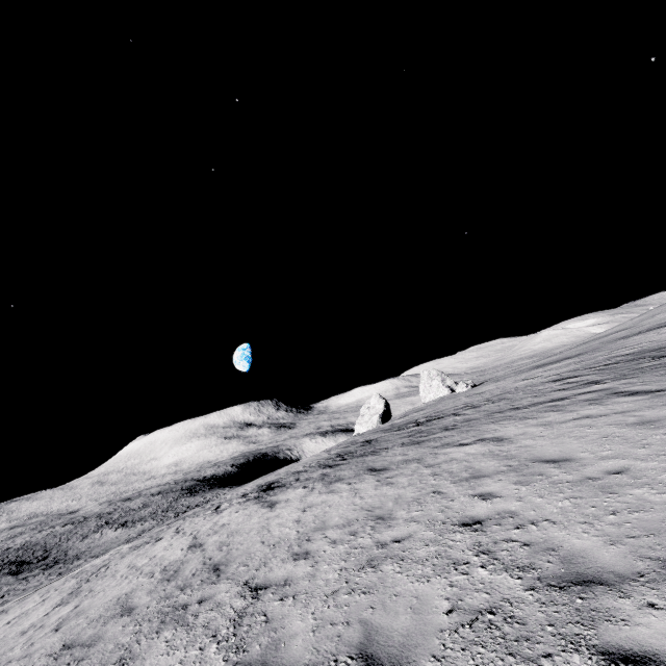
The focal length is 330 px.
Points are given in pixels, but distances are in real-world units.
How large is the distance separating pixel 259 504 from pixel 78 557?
68.3 meters

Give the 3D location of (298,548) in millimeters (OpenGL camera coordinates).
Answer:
(-789, -4889, -7539)

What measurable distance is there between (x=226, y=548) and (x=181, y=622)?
331 cm

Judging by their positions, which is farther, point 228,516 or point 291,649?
point 228,516

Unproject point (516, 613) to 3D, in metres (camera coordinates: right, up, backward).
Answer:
(2.08, -3.17, -3.77)

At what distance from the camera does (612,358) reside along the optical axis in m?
18.8

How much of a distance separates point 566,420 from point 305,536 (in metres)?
8.11

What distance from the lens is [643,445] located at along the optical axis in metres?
6.64

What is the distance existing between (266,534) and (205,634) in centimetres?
392

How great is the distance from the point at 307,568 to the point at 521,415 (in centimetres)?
961

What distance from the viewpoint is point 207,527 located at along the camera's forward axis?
12.8 meters

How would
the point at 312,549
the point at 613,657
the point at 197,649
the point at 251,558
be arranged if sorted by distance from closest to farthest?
the point at 613,657 < the point at 197,649 < the point at 312,549 < the point at 251,558

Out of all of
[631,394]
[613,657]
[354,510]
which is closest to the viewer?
[613,657]

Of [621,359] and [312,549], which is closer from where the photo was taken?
[312,549]

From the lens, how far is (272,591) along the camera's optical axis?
238 inches

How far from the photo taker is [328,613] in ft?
16.0

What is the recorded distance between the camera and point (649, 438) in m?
6.85

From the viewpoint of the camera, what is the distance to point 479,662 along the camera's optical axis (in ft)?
10.9

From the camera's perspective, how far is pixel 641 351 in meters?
17.9

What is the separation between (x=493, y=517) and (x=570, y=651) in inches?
114

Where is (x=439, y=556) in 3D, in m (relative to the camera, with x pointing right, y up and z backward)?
(1.72, -3.60, -5.37)

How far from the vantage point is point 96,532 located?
258 ft

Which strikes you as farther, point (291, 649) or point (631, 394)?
point (631, 394)
